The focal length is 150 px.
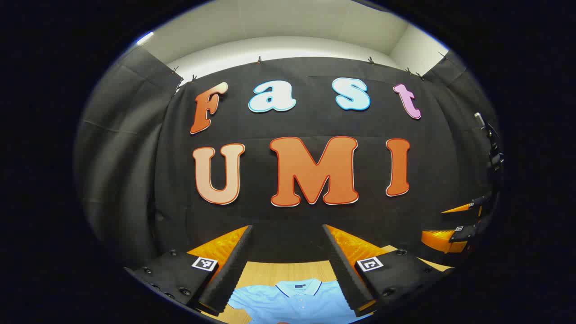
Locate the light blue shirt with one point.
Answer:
[292, 301]

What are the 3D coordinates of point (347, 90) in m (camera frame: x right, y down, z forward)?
(0.310, -0.433, 0.611)

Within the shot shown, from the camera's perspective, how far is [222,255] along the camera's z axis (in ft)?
0.279

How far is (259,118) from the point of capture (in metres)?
0.666

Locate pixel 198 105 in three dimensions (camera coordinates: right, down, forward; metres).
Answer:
(-0.590, -0.435, 0.742)

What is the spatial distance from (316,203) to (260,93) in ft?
2.275

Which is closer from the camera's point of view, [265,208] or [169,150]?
[265,208]

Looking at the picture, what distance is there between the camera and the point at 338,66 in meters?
0.631

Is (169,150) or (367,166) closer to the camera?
(367,166)

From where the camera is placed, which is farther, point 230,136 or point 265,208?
point 230,136

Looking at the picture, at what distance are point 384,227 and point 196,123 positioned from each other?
4.167ft

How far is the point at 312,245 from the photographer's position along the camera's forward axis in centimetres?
58.0

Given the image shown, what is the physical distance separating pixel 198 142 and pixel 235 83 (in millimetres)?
477

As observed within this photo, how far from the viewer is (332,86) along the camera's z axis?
62.5 centimetres

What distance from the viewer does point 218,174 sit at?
0.654 meters

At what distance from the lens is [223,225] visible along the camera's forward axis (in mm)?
603

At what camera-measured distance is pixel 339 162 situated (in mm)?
591

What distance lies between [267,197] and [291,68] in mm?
821
